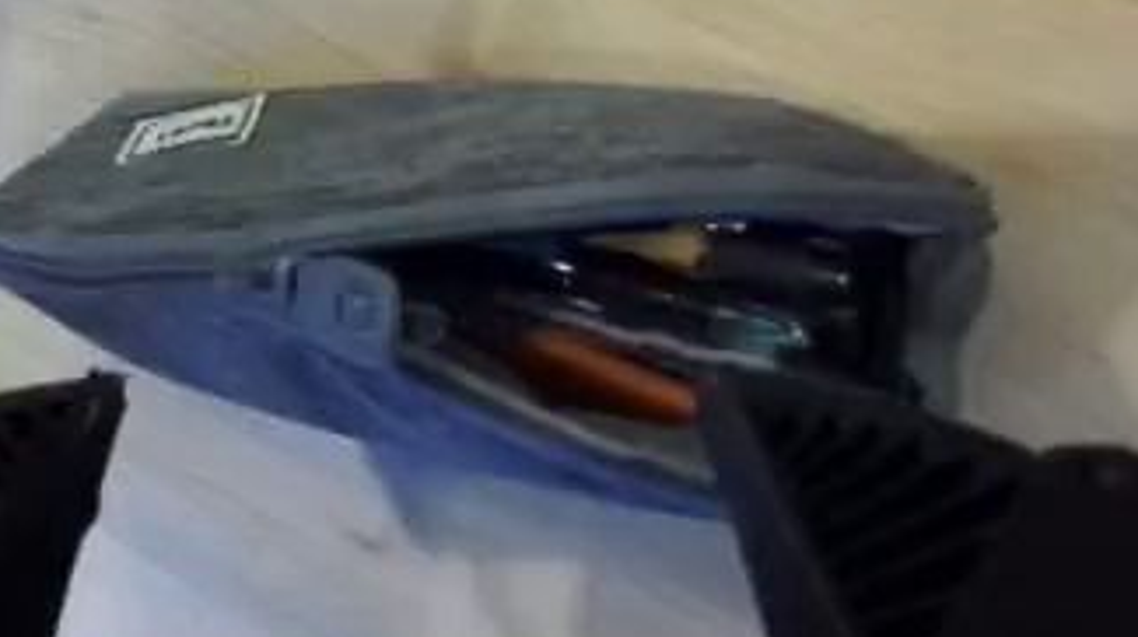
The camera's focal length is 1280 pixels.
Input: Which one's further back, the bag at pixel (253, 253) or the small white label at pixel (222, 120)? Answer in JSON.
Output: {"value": "small white label"}
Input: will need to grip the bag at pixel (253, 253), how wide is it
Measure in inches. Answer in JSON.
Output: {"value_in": 3.4}
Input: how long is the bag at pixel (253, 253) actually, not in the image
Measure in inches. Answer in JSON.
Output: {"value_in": 8.9}
